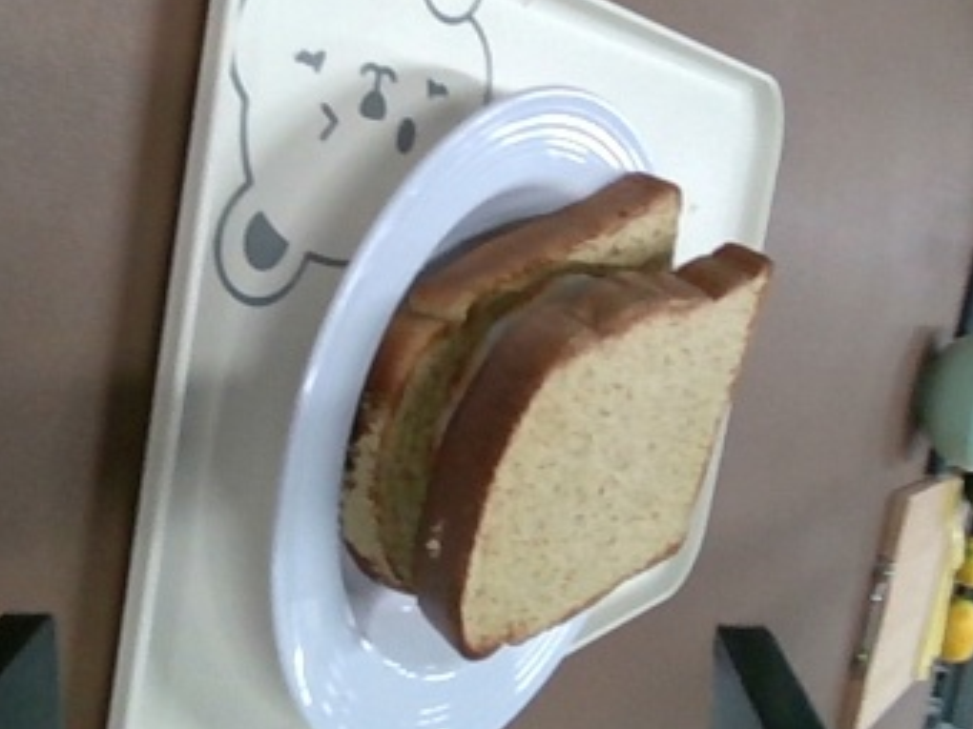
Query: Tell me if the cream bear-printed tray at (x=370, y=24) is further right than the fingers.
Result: no
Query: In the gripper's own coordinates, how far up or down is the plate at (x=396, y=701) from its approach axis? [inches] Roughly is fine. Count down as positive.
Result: 3
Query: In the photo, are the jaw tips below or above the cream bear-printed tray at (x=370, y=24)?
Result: below
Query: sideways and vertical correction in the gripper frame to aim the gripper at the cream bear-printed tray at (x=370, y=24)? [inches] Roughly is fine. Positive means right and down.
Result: [-1, -5]
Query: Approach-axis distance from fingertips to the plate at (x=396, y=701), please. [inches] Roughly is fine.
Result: 7
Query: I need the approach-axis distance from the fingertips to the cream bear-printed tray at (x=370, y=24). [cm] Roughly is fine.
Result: 16
